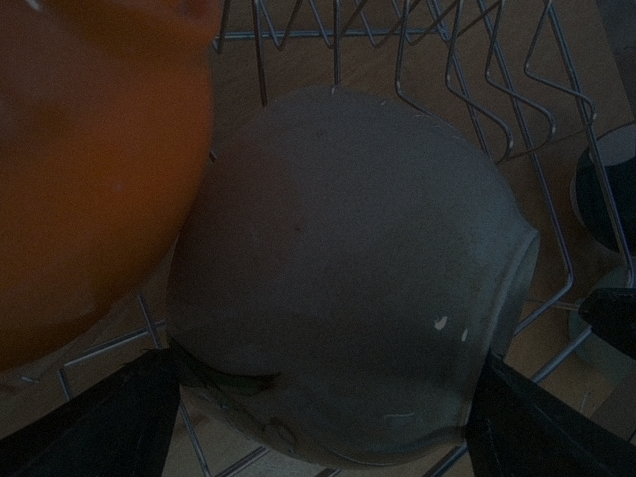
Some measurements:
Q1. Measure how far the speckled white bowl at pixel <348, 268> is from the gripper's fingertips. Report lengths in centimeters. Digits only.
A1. 3.4

